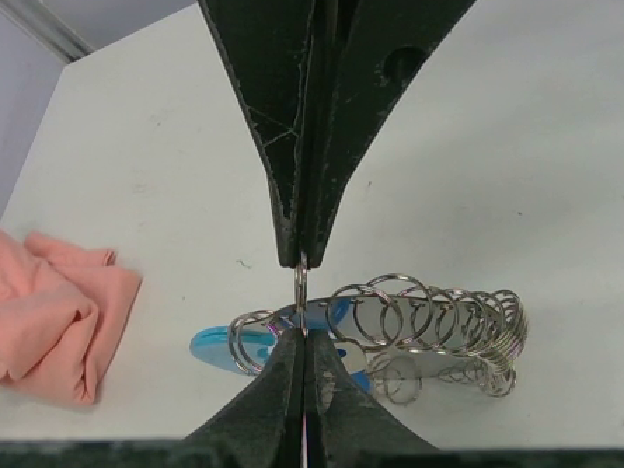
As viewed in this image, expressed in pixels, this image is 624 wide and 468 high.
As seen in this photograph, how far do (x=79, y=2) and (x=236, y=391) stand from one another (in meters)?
0.637

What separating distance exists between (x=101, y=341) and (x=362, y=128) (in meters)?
0.369

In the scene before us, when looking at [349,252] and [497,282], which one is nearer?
[497,282]

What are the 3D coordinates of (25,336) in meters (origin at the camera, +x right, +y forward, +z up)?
(-0.216, 0.407, -0.078)

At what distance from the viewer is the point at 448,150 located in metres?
0.366

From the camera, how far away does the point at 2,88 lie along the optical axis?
2.356 feet

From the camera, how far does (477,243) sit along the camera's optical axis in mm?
321

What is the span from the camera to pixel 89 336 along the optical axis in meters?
0.416

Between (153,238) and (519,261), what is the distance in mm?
312

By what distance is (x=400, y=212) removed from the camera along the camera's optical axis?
0.361 metres

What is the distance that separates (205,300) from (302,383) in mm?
320

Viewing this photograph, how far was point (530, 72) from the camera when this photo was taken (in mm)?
364

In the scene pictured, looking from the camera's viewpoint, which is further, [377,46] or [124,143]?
[124,143]

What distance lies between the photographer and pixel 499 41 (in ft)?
1.281

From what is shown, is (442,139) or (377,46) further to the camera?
(442,139)

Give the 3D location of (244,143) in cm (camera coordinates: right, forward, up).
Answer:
(-5.8, 48.2, 7.8)

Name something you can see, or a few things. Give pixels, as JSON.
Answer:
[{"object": "keyring", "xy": [432, 334]}]

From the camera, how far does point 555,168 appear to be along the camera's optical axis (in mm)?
320
